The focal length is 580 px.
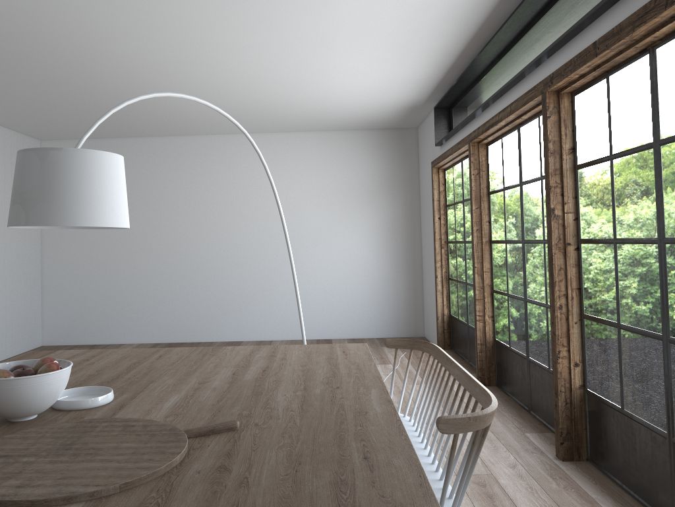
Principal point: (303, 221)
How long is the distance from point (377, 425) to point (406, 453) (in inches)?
9.5

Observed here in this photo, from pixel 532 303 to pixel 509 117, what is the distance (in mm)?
1346

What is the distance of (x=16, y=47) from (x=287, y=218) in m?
4.28

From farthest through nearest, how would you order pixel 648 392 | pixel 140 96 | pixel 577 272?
pixel 577 272 → pixel 648 392 → pixel 140 96

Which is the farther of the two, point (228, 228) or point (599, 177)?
point (228, 228)

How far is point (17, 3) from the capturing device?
11.9ft

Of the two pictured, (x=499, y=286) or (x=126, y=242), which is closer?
(x=499, y=286)

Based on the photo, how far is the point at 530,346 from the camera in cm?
427

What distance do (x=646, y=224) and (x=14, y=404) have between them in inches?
106

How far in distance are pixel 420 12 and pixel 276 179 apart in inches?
170

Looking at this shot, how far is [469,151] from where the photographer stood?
5270 millimetres

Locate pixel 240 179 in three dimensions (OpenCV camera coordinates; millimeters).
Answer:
(-879, -592, 8032)

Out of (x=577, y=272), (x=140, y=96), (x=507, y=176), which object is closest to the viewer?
(x=140, y=96)

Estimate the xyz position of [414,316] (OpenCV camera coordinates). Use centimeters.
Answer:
(150, 128, 789)

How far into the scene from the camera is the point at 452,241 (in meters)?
6.69

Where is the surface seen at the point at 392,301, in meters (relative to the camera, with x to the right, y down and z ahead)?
(1.21, 1.07, 7.91)

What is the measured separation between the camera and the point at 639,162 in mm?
2754

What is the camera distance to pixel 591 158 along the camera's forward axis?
3.23 meters

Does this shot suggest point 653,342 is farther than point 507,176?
No

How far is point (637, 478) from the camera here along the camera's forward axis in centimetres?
284

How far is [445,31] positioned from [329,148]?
3.77 m

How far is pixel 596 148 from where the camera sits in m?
3.17

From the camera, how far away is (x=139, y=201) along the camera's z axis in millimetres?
8062
